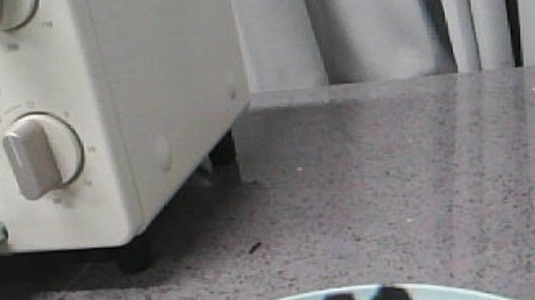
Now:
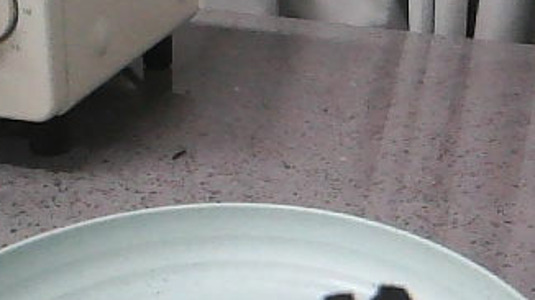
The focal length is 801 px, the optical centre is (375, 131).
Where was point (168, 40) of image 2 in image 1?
[228, 135]
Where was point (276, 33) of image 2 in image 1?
[329, 103]
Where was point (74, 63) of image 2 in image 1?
[143, 184]
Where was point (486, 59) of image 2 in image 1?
out of view
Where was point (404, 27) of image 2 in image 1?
[452, 69]
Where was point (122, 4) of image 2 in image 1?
[177, 116]
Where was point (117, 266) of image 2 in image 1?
out of view
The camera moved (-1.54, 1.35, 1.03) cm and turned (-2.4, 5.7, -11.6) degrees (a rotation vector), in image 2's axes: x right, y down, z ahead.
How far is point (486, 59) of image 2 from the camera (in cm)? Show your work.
In image 1: out of view, so can't triangulate
Depth by eye ~ 60.8 cm
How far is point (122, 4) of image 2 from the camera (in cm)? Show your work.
In image 1: (177, 116)
Lens distortion: small
Corrected for the turn = (177, 116) rotated by (2.4, -5.7, 11.6) degrees = (101, 33)
Shift in y = 33 - 4 = 29 px
Pixels from centre = 33 - 131 = -98 px
Depth = (focal length * move down - pixels from centre * move ahead) / shift = (801 * 1.35 - (-98) * 1.03) / 29 = (1081.35 - (-100.94)) / 29 = 1182.29 / 29 = 40.8 cm
